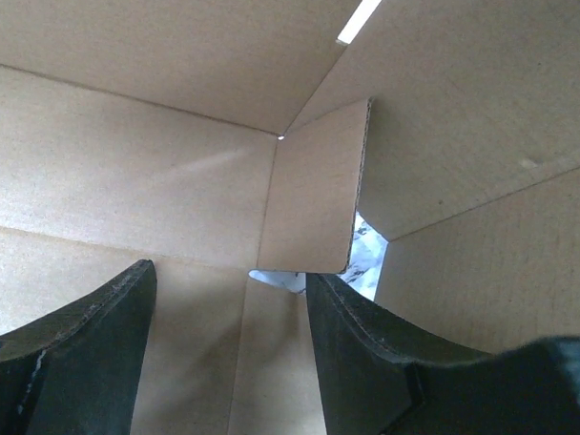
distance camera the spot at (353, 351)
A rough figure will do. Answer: Maybe 9 cm.
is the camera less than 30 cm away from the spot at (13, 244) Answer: Yep.
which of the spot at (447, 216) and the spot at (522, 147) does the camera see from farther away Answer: My answer is the spot at (447, 216).
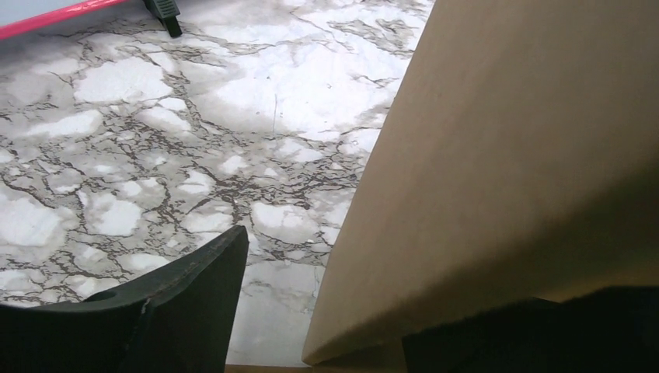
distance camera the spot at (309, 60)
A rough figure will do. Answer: Maybe 25 cm.
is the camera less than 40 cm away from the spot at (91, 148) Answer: Yep.
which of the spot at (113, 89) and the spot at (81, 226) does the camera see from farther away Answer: My answer is the spot at (113, 89).
